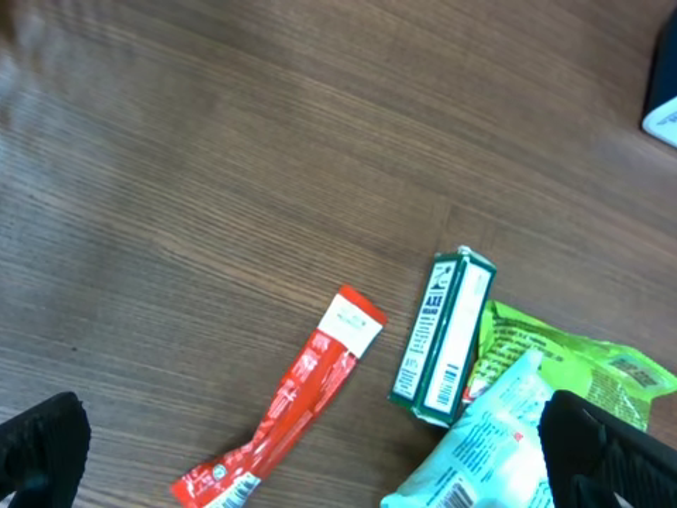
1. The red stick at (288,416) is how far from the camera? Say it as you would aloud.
twenty-four centimetres
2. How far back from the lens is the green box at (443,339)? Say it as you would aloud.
twenty-six centimetres
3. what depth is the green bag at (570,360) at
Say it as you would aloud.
twenty-eight centimetres
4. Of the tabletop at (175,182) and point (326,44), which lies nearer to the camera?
the tabletop at (175,182)
